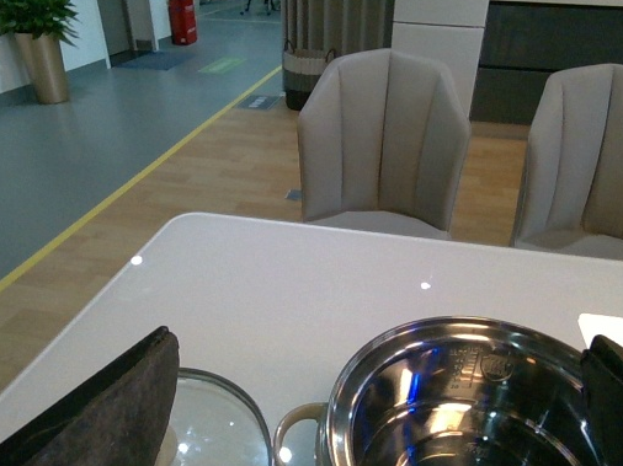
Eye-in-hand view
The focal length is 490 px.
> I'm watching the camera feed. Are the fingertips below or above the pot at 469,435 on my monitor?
In the picture, the fingertips are above the pot at 469,435.
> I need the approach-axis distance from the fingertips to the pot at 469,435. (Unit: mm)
Roughly 211 millimeters.
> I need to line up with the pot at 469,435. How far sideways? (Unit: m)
Roughly 0.112 meters to the right for the pot at 469,435.
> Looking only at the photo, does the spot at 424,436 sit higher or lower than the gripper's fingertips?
The spot at 424,436 is lower in the photo.
